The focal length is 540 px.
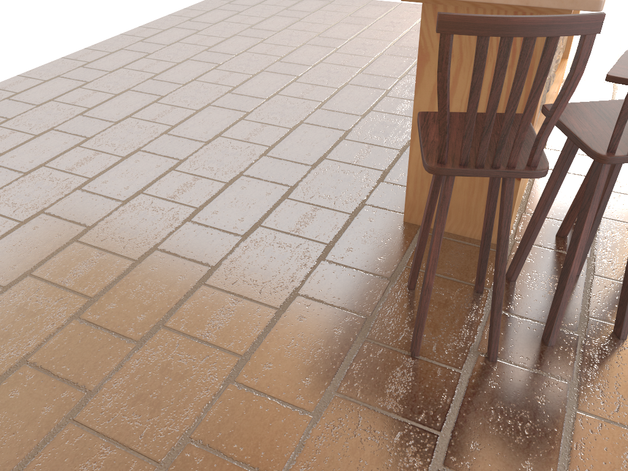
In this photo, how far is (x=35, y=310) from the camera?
2.45m

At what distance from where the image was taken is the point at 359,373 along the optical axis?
2.12m

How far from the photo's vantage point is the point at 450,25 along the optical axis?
4.54 feet

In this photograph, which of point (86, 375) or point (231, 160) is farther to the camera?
point (231, 160)

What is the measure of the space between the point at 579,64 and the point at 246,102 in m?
3.18

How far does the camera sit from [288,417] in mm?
1967

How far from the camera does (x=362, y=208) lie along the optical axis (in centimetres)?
304

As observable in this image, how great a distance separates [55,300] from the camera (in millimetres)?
2499

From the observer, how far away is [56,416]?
200 centimetres

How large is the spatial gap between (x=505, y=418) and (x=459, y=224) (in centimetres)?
110

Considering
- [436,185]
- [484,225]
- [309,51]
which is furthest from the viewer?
[309,51]

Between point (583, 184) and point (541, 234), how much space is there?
34cm

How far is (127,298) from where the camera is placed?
2.50m

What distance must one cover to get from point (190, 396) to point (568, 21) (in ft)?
5.68

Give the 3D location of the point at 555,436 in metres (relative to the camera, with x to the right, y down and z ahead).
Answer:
(0.83, 0.69, 1.88)

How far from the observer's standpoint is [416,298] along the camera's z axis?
8.02ft

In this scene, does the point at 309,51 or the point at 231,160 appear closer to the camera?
the point at 231,160

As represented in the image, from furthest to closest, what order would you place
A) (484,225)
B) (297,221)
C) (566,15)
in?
(297,221) → (484,225) → (566,15)

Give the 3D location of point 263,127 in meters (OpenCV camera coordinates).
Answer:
(-0.36, -0.77, 3.91)

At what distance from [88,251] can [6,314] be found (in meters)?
0.50

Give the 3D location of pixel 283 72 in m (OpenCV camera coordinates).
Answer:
(-0.27, -1.45, 4.81)

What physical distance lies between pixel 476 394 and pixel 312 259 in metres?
1.02

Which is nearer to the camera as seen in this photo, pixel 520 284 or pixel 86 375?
pixel 86 375
